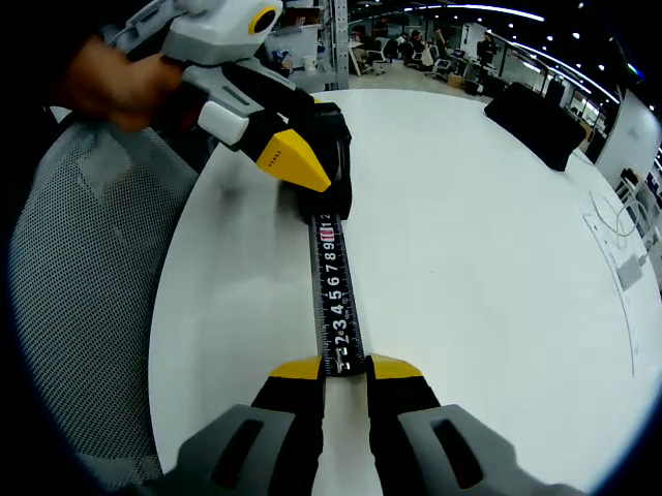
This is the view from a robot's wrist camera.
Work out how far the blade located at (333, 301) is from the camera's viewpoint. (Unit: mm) 131 millimeters
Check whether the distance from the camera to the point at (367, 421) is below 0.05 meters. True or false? False
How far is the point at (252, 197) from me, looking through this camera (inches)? 8.2 inches
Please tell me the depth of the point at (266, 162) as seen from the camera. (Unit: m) 0.124 meters
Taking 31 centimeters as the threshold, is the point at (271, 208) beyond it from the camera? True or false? False
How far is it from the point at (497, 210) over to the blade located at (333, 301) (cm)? 19.5 centimeters
